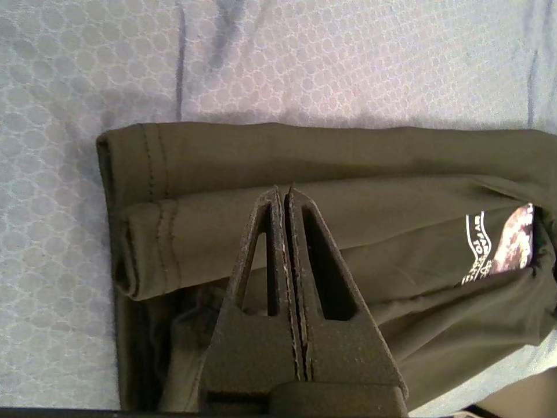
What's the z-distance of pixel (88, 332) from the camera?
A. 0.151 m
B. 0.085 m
A
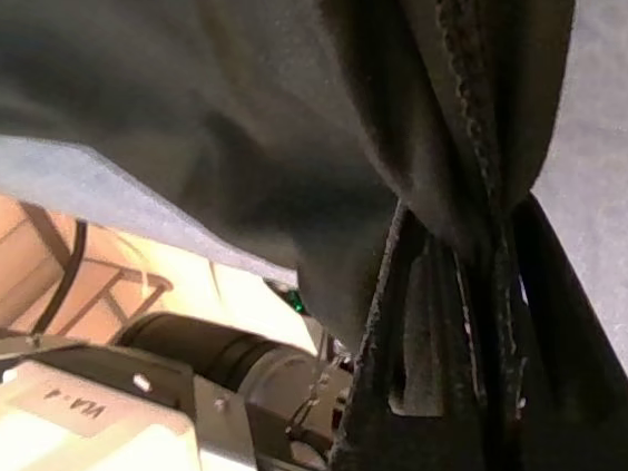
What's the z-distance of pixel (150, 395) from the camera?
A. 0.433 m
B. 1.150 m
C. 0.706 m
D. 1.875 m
A
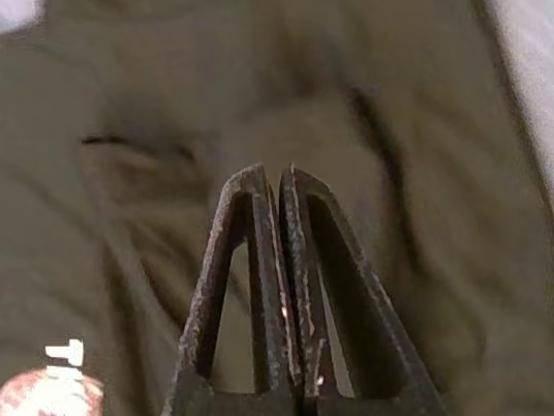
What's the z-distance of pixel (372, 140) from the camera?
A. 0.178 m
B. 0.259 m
B
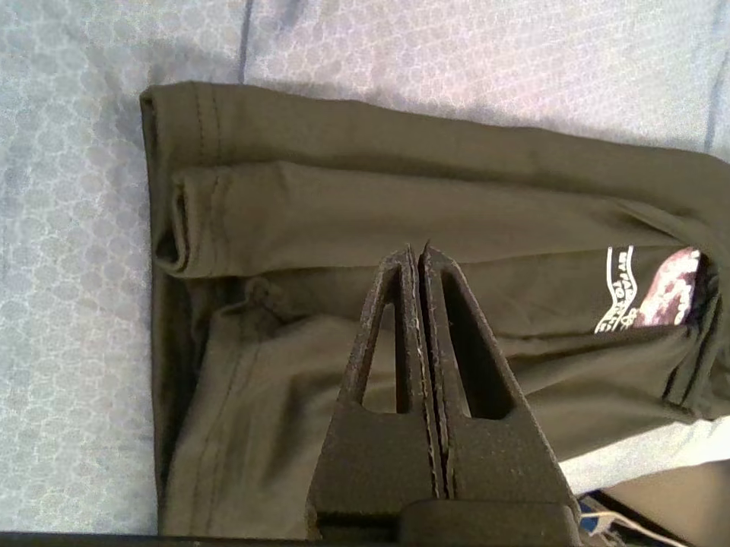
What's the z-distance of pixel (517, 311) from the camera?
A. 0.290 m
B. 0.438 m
A
